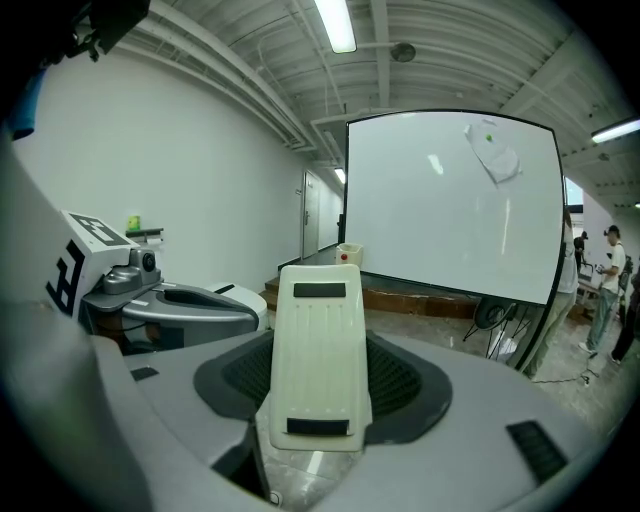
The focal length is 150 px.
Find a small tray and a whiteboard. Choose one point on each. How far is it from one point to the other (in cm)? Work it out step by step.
Small tray: at (347, 251), depth ~ 83.5 cm
Whiteboard: at (450, 200), depth ~ 54.3 cm
Offset across the image ~ 49.6 cm
Depth offset = 83.5 - 54.3 = 29.2 cm
Total distance = sqrt(offset across the image**2 + depth offset**2) = sqrt(49.6**2 + 29.2**2) = 57.6 cm
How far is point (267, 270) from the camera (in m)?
2.37
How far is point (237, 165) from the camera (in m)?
1.58
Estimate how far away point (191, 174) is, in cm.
110.0
